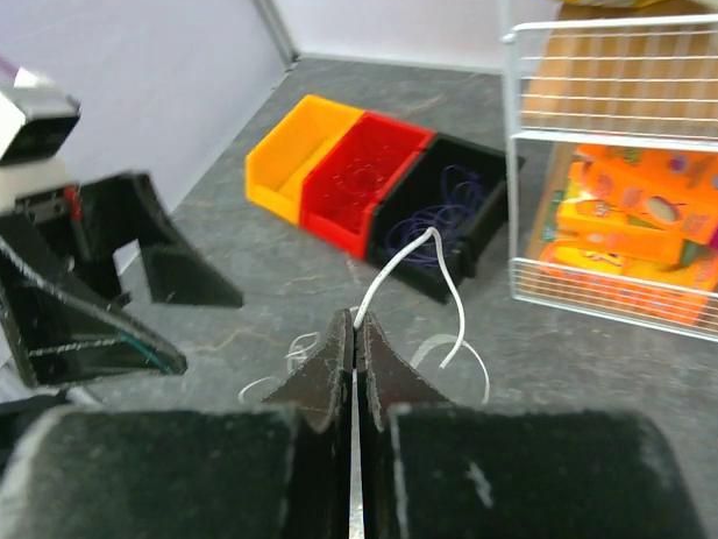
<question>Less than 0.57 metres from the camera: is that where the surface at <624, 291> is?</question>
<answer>Yes.</answer>
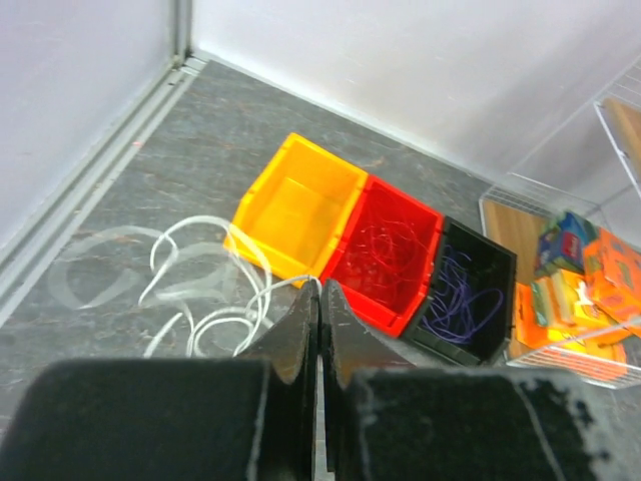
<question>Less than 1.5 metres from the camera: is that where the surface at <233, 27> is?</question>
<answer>Yes.</answer>
